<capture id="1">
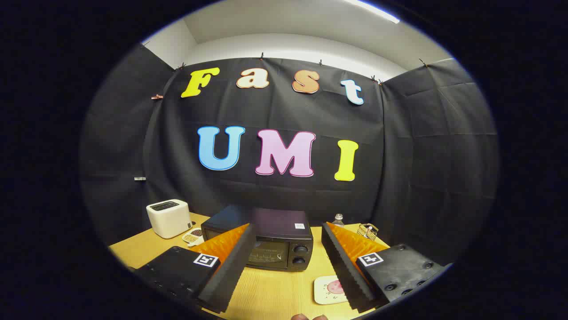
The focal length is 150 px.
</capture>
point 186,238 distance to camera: 43.6 cm
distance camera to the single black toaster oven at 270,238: 33.6 cm
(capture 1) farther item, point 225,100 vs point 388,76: point 388,76
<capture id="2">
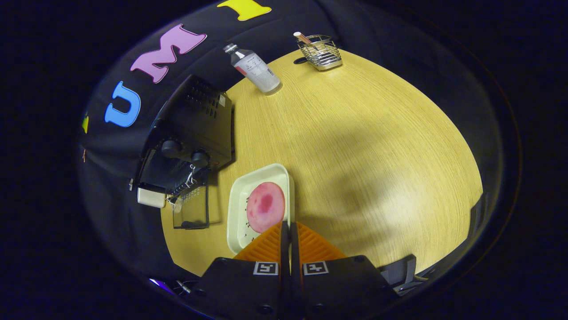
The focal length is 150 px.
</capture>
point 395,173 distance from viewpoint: 15.5 cm
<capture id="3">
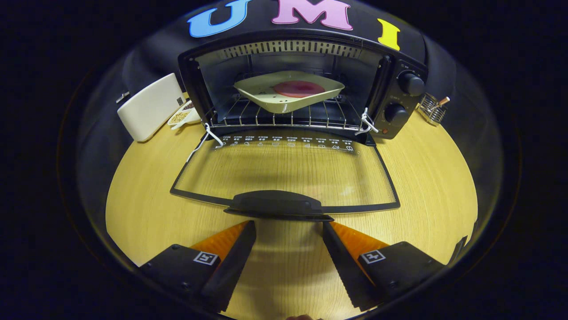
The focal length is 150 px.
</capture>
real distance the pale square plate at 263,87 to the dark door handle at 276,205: 20.3 cm
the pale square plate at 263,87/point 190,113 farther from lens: point 190,113
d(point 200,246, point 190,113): 33.9 cm
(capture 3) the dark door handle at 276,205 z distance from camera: 12.5 cm
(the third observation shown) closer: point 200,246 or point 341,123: point 200,246
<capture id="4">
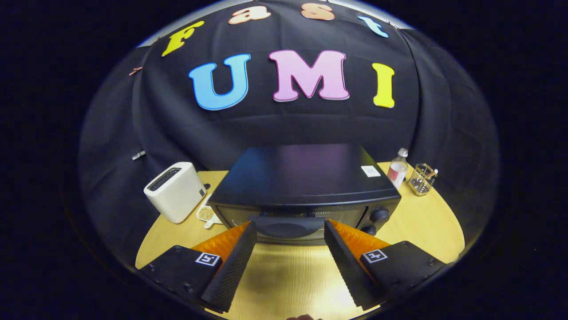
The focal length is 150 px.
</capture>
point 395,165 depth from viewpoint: 38.3 cm
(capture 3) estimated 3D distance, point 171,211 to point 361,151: 33.3 cm
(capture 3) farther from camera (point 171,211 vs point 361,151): point 361,151
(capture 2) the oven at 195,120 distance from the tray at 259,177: 17.9 cm
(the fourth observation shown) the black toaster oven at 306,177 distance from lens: 24.8 cm
